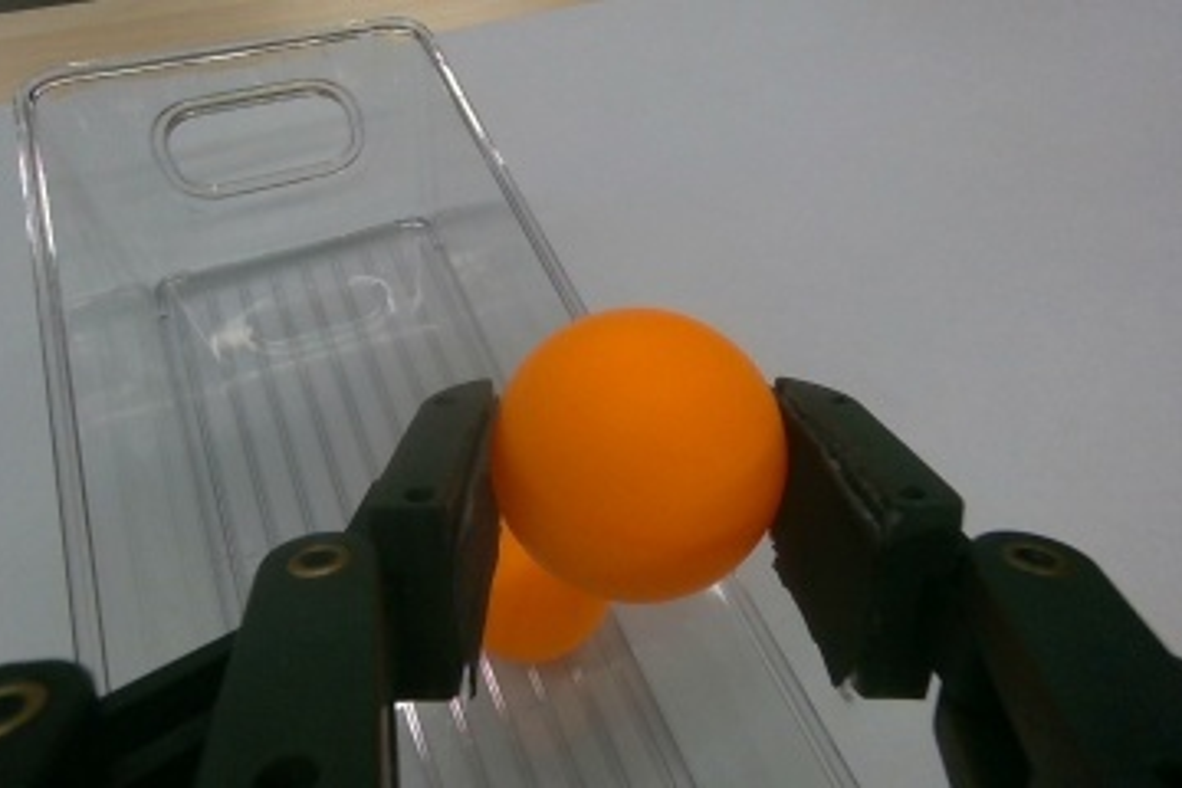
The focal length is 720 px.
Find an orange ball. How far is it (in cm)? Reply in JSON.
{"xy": [638, 444], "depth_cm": 7.0}
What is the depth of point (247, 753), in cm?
4.8
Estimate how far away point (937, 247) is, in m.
0.27
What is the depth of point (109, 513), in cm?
19.0
